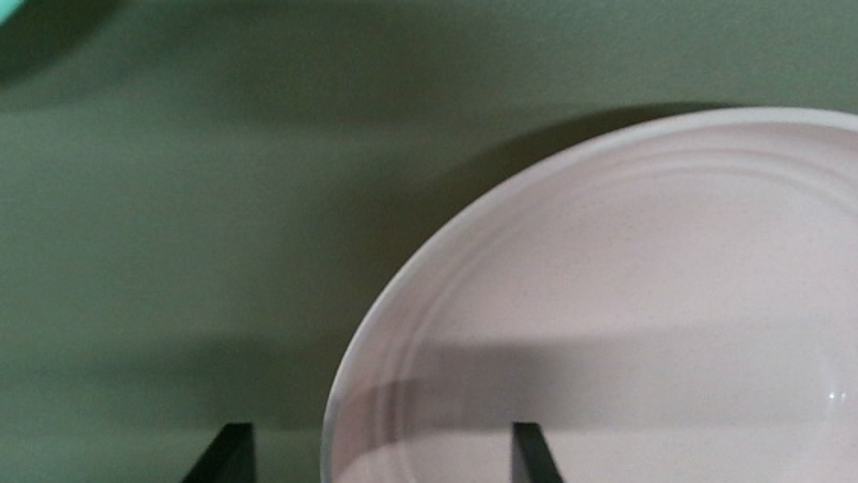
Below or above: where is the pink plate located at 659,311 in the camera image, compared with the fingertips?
above
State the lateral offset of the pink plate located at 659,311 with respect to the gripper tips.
right by 77 millimetres
